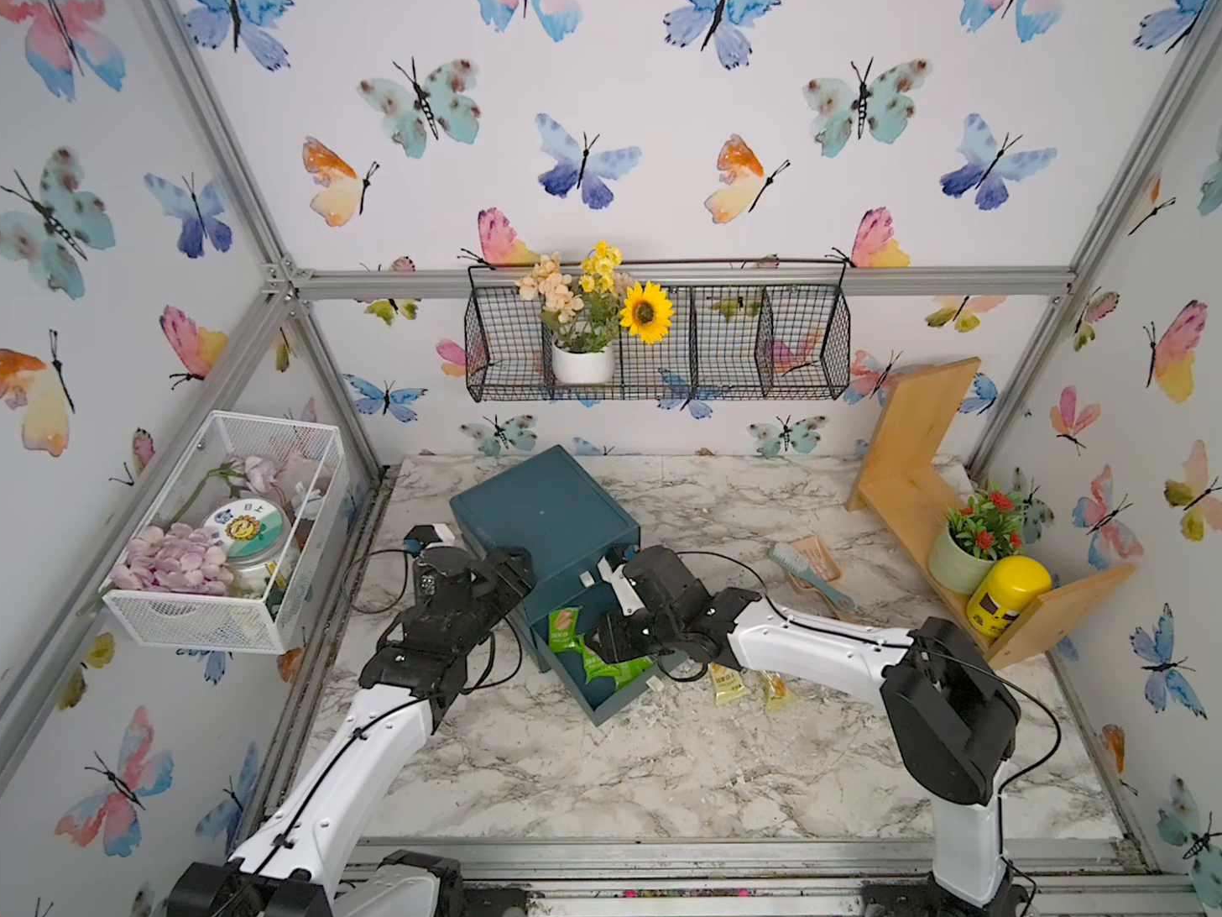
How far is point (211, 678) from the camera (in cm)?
83.0
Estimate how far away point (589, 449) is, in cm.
125.4
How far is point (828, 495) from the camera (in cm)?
118.8
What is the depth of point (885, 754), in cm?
88.6
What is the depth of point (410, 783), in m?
0.862
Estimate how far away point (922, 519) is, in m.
1.059
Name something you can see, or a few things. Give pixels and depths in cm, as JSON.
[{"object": "round green tin", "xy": [247, 528], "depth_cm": 66.7}, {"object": "white pot with flowers", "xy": [594, 364], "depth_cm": 94.2}, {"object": "wooden zigzag shelf", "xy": [897, 481], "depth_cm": 110.2}, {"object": "pink artificial flowers", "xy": [183, 559], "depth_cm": 60.6}]
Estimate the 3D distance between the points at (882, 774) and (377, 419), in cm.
103.0
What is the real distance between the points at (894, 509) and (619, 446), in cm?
52.4
